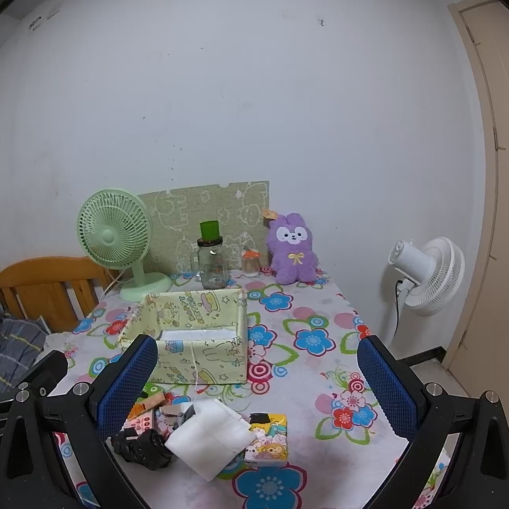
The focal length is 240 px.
Which one is less deep in the scene, the cartoon tissue pack or the white floor fan? Answer: cartoon tissue pack
Planning a pinch grasp: is the purple plush rabbit narrower than the 5.4 cm finger gap? Answer: no
Which is nearer to the camera, would you say: the purple plush rabbit or the folded white cloth? Answer: folded white cloth
How far do you reckon the purple plush rabbit @ x=293, y=249 is from the crumpled black bag @ x=143, y=450? (Unit: centimetres) Digits only. Answer: 58.8
